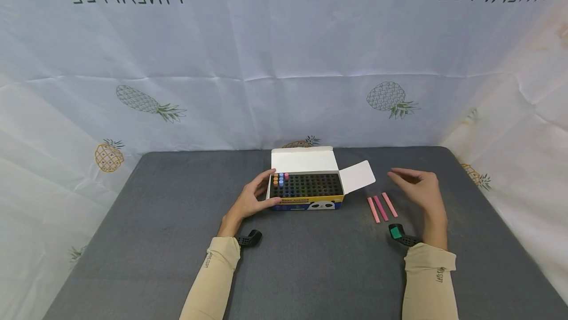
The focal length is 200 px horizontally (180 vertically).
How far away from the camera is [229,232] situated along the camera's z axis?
447 mm

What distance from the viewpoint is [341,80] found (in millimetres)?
478

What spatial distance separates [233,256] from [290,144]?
38.6 centimetres

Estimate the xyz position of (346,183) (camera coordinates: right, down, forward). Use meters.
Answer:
(0.147, 0.063, 0.483)

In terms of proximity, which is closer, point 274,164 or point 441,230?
point 441,230

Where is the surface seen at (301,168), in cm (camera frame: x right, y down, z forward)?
(4.5, 2.5, 52.8)

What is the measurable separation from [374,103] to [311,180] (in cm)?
27.7

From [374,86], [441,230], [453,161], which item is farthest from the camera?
[453,161]

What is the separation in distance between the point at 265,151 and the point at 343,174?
271 mm

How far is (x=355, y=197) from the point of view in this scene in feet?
1.806

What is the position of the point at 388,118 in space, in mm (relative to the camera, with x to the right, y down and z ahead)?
(290, -127, 572)

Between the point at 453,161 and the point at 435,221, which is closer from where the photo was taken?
the point at 435,221

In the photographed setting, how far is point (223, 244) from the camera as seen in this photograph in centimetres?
41.8

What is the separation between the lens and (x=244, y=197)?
48.4 centimetres

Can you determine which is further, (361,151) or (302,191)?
(361,151)

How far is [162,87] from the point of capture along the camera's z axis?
48.2 centimetres

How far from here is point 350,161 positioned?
64.7 cm

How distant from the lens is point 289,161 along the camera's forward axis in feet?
1.788

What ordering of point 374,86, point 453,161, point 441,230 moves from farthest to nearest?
point 453,161 > point 374,86 > point 441,230

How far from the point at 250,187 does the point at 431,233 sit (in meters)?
0.388

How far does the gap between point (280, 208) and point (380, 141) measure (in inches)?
15.75

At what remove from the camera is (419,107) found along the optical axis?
54.2 centimetres

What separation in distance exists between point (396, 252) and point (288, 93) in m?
0.477
